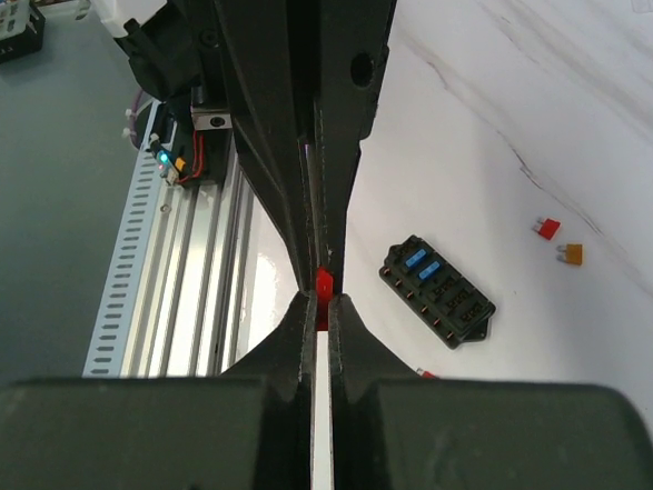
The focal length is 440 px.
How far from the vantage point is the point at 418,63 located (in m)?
0.518

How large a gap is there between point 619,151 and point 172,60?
434 millimetres

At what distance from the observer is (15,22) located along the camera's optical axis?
65.8cm

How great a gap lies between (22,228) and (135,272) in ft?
0.597

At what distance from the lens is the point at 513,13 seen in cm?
52.3

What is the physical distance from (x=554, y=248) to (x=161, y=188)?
41.7 cm

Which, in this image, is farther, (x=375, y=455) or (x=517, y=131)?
(x=517, y=131)

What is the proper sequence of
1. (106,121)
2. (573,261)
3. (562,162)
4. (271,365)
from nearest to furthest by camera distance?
(271,365) → (573,261) → (562,162) → (106,121)

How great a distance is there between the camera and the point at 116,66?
63.0 centimetres

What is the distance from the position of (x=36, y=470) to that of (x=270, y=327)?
38.3 cm

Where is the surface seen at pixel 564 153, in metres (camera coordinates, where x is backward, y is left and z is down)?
(-0.424, -0.234, -0.090)

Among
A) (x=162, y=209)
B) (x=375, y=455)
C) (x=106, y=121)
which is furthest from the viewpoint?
(x=106, y=121)

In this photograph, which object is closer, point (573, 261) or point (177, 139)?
point (573, 261)

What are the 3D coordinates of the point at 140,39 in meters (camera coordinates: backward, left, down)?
(-0.398, 0.169, -0.188)

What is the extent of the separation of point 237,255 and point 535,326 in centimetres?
28.5

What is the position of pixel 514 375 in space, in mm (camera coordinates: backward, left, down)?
(-346, -151, 104)

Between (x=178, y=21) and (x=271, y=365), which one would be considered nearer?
(x=271, y=365)

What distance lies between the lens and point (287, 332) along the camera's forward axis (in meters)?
0.102

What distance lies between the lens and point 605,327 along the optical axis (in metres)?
0.347

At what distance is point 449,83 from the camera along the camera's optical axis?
49.4 cm

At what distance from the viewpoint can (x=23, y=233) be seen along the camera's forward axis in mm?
521

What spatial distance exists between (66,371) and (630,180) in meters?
0.568

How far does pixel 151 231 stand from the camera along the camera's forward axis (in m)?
0.481
